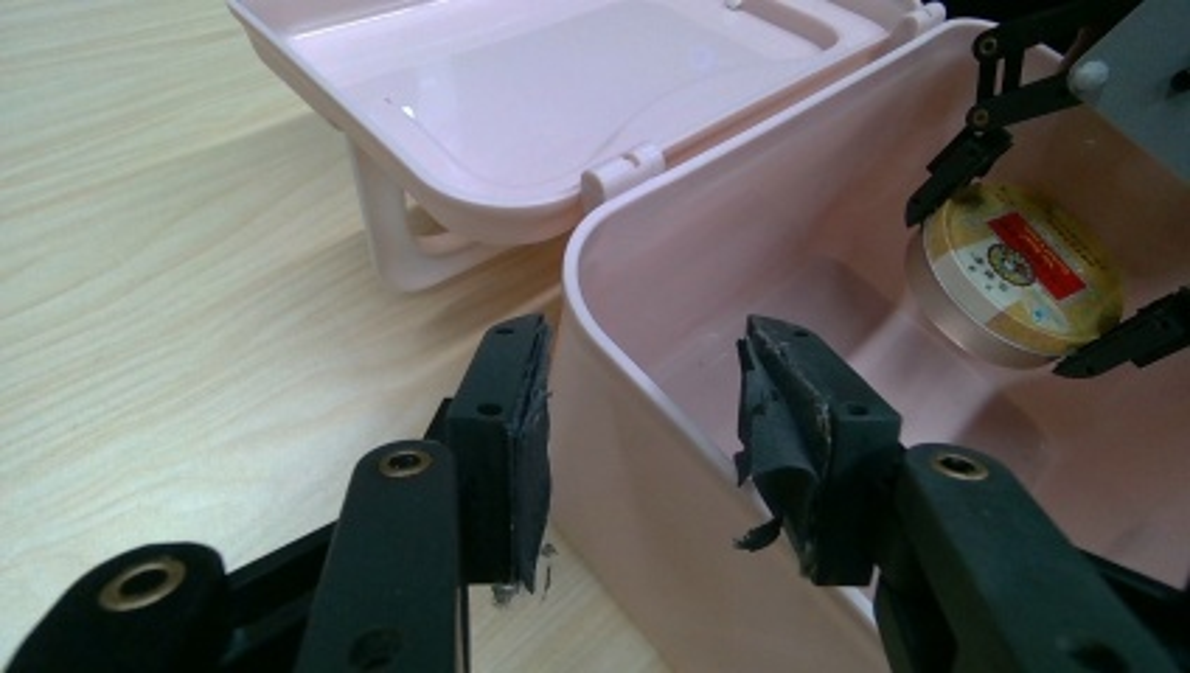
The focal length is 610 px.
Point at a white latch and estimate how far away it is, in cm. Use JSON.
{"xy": [638, 164], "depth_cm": 14.1}
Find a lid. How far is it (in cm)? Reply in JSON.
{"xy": [1023, 270], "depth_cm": 21.1}
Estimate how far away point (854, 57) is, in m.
0.221
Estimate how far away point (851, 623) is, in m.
0.083
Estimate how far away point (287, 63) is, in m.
0.178
